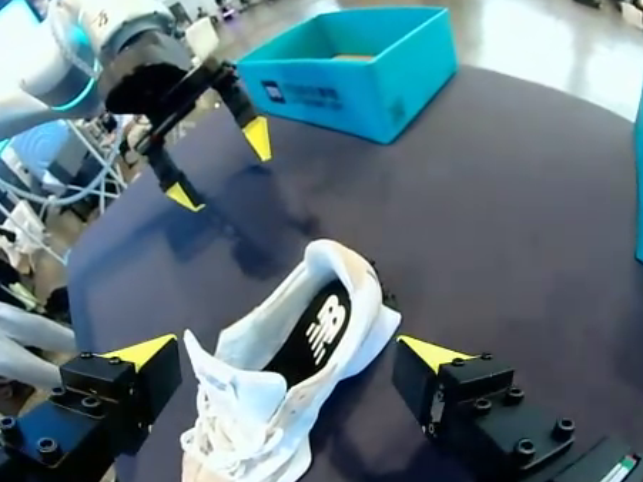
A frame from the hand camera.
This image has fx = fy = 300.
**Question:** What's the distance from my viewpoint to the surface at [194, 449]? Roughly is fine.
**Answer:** 20 centimeters

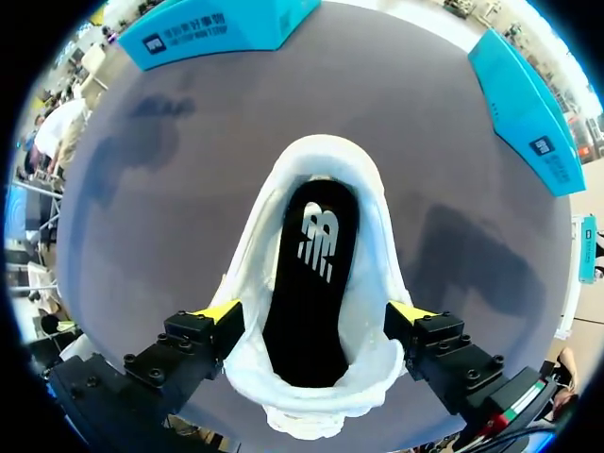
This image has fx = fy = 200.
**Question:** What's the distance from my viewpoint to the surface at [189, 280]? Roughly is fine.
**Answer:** 19 centimeters

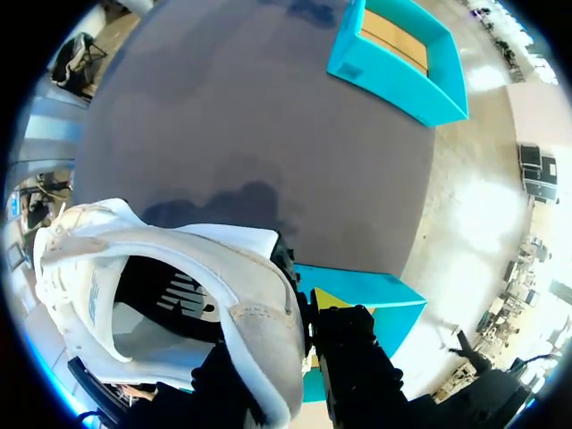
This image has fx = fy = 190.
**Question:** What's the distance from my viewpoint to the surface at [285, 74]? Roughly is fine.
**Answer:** 29 centimeters

